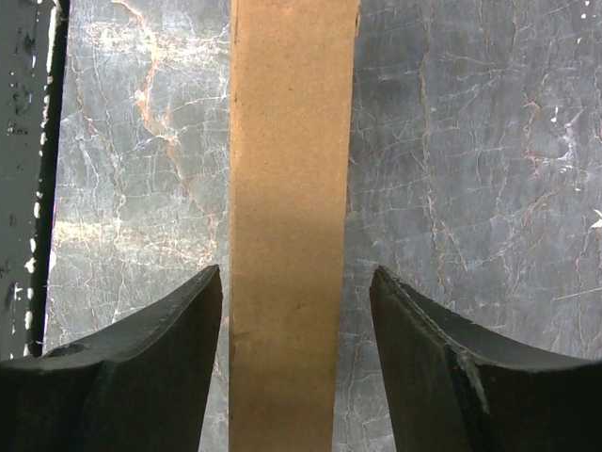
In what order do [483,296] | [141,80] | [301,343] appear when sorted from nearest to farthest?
1. [301,343]
2. [141,80]
3. [483,296]

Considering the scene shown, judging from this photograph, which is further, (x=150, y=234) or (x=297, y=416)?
(x=150, y=234)

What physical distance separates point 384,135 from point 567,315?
168mm

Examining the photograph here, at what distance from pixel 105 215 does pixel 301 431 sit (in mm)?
179

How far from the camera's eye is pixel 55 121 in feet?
0.750

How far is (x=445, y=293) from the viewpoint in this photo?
0.835 ft

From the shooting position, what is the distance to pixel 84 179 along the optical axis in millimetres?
233

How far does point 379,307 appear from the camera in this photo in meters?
0.131

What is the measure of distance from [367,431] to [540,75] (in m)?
0.246

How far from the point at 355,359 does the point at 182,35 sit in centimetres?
21.8

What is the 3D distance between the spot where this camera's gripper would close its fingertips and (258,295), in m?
0.042

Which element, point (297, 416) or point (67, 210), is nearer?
point (297, 416)

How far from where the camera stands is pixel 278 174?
104 millimetres

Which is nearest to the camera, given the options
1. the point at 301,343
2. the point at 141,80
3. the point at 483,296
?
the point at 301,343

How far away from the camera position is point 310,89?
0.102 meters

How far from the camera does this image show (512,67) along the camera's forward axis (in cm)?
23.9

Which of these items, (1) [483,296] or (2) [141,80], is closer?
(2) [141,80]

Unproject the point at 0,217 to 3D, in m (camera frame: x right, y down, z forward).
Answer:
(-0.174, -0.005, 0.233)

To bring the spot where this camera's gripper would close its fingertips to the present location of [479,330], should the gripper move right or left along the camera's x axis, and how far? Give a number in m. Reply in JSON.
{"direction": "right", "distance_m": 0.040}

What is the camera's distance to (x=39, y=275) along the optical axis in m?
0.239

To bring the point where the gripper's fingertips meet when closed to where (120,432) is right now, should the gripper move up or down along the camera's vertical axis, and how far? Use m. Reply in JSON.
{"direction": "down", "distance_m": 0.016}

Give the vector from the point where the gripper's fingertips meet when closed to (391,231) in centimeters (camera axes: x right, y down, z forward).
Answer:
(5.7, -1.4, 9.8)

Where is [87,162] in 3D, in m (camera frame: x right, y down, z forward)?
(-0.123, -0.036, 0.232)

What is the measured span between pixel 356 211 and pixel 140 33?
0.158 metres

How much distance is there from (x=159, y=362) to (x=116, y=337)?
10 millimetres

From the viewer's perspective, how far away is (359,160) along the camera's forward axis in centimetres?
24.1

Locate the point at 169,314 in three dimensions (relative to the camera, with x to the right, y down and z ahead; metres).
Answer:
(-0.031, 0.021, 0.096)
